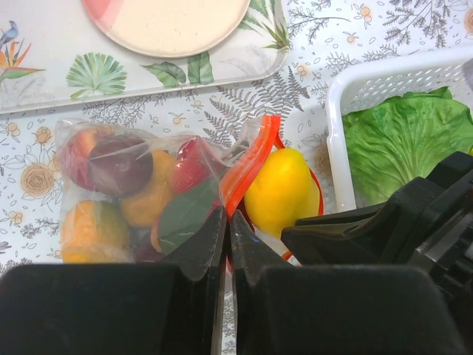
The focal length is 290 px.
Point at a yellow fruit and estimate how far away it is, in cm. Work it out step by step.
Location: (281, 196)
Edges: (248, 212), (310, 173)
Size in pixels = √((310 − 248)² + (212 − 173)²) = 73 px
Real size ≈ 5.5 cm
Distance = focal length × real size ÷ size in pixels = 290 × 5.5 ÷ 73 = 21.8 cm
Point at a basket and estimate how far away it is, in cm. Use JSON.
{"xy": [365, 84], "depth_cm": 28.3}
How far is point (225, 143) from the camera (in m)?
0.366
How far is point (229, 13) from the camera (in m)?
0.351
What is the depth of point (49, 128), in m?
0.354
